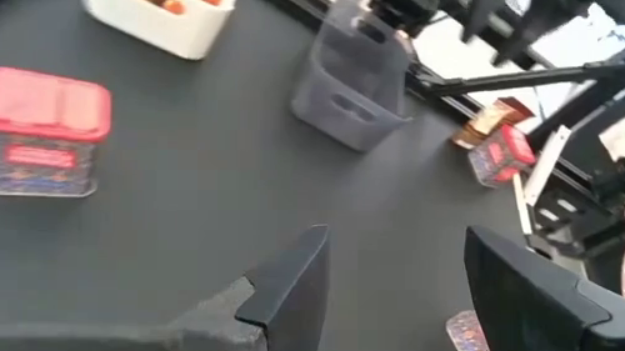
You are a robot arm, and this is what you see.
Moving the pink-lidded patterned tin at (39, 113) toward the white bin at (184, 33): is that a move to the left or to the right in this view?
right
If we drive the gripper forward 8.2 cm, do the fingertips stop short of the point where they'd be even with the pink-lidded patterned tin at (39, 113)? Reply YES or NO.
YES
Depth check: is the white bin at (184, 33) closer to or farther from the camera than the pink-lidded patterned tin at (39, 113) is? Answer closer or farther.
farther
Tell me whether the white bin at (184, 33) needs to go down or up in the image to reach the pink-lidded patterned tin at (39, 113).
down
